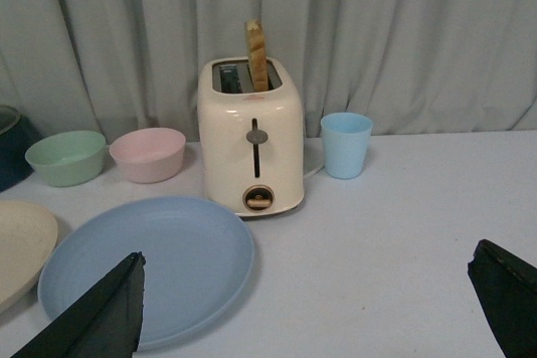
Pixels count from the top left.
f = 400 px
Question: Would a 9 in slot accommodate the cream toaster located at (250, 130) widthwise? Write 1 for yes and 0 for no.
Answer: 1

